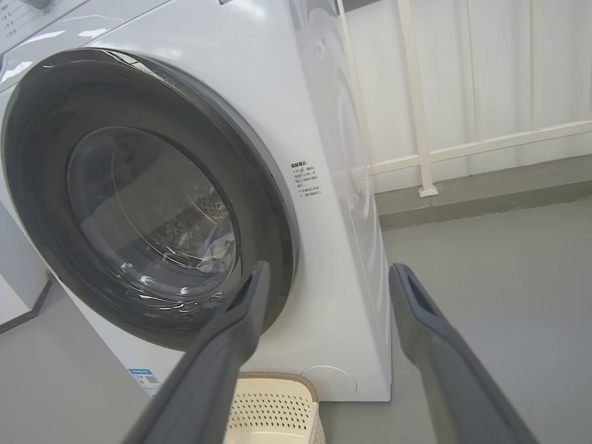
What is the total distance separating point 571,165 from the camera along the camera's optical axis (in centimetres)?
97.0

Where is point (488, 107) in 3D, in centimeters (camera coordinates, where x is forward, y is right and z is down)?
(96.8, 65.8, -39.1)

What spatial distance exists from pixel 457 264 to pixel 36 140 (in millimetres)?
958

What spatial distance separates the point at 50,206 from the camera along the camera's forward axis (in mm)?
503

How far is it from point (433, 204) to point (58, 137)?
3.369 feet

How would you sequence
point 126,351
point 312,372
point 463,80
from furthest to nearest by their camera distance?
point 463,80
point 126,351
point 312,372

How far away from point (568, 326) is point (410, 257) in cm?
44.1

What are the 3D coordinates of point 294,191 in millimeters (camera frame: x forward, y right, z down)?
(391, -1, -39)

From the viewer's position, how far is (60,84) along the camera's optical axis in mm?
367

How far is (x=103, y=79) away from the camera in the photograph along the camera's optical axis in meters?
0.35

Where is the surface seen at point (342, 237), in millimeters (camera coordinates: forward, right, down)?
(403, 63, 21)

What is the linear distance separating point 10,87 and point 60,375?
0.93 m

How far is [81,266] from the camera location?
0.54 metres

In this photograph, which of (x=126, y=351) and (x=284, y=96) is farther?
(x=126, y=351)

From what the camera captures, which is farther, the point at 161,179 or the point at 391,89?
the point at 391,89

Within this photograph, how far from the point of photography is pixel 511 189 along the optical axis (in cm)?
96.5

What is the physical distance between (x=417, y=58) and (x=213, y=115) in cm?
87.1

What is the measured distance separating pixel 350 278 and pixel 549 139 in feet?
3.25

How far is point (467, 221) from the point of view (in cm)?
102.8

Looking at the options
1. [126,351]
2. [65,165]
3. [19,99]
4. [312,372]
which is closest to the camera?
[19,99]

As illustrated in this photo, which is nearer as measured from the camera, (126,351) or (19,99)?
(19,99)

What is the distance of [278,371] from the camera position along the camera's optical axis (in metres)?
0.56

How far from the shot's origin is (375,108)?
41.55 inches
